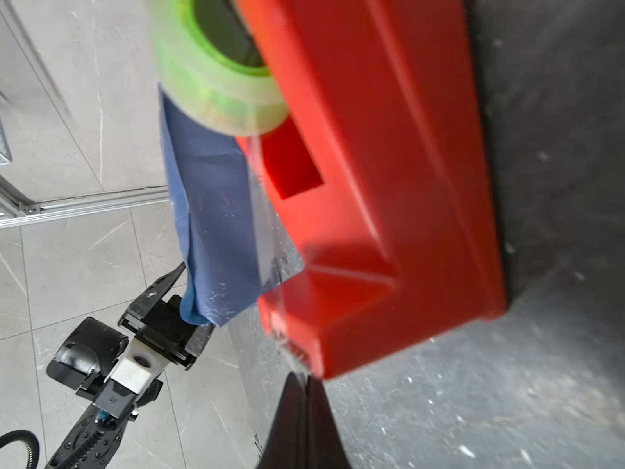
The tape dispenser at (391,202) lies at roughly 6.7 cm from the camera.
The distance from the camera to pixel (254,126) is 8.0 cm.
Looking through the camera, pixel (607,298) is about 6.7 cm away.
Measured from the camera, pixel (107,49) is 43.0 cm away.
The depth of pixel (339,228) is 7.6 cm.
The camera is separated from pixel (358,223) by 6.9 cm.
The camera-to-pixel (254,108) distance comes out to 7.5 cm.
